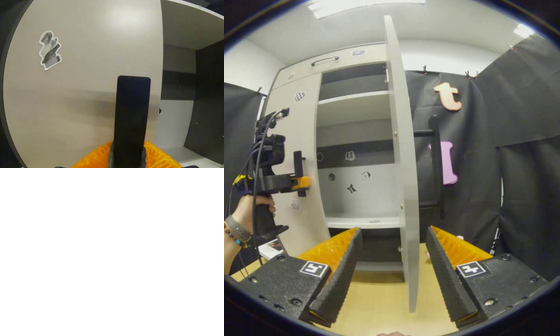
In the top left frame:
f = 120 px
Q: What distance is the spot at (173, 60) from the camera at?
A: 41.5cm
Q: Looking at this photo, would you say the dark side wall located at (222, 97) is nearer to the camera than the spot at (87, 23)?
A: no
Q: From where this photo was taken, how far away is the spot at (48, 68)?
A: 14.4cm
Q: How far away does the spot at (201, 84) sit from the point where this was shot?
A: 36.0cm
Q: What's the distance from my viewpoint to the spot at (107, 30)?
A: 14.1cm
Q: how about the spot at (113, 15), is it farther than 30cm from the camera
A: no
